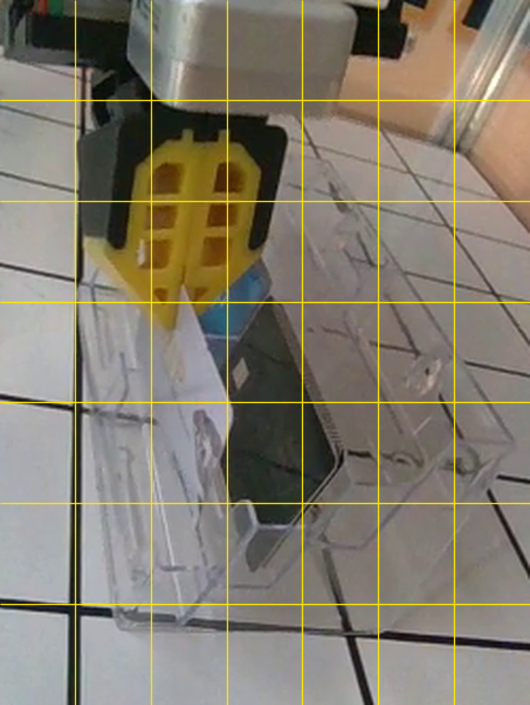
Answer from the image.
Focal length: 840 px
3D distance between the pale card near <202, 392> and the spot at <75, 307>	7.0 in
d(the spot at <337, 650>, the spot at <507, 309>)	13.9 in
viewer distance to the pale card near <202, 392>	9.8 in
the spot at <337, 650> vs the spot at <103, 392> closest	The spot at <337, 650>
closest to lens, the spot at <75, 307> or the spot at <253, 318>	The spot at <253, 318>
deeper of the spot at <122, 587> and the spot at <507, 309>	The spot at <507, 309>
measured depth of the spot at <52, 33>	8.4 in
